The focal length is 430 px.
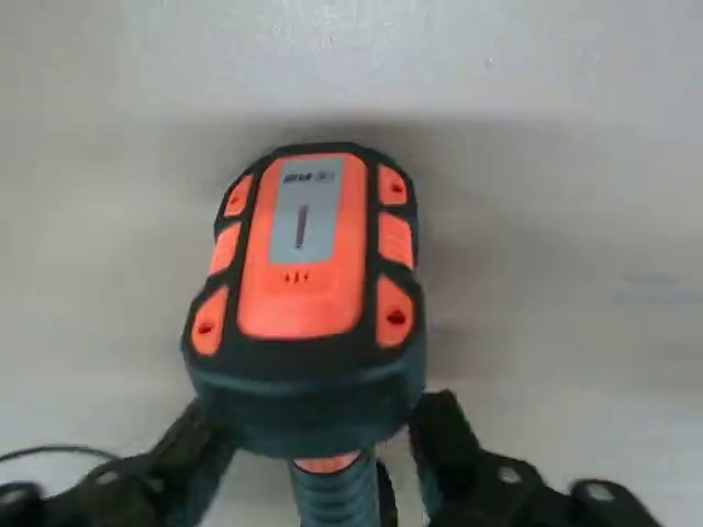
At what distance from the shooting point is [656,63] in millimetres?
154

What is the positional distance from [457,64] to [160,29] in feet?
0.359

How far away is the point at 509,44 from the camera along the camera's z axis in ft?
0.501

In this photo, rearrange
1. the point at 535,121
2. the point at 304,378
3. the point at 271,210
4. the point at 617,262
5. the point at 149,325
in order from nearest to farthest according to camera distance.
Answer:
the point at 304,378 → the point at 271,210 → the point at 535,121 → the point at 617,262 → the point at 149,325

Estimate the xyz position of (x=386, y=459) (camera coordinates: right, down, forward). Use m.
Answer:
(0.018, 0.108, 0.238)

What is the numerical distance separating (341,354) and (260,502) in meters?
0.204

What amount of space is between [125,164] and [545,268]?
0.185 m

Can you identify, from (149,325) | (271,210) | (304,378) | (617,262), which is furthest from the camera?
(149,325)

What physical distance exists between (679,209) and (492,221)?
77 mm

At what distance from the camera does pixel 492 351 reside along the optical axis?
207mm

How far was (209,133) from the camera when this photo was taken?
6.64 inches

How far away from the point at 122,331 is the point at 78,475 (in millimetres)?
116

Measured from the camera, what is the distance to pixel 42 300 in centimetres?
20.3

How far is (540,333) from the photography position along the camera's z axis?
0.202 meters

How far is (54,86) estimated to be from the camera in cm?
16.3

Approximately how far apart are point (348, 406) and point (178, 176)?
12.5 centimetres

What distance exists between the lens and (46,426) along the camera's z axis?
9.30 inches

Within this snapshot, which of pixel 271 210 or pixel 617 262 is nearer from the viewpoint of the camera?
pixel 271 210

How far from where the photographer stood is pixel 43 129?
170 mm

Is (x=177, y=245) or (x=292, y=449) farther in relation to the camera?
(x=177, y=245)

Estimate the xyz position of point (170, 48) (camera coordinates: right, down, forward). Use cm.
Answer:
(-6.8, -8.2, 15.7)

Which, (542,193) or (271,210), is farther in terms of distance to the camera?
(542,193)

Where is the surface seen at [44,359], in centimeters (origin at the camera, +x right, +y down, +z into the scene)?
(-16.0, 4.7, 21.7)
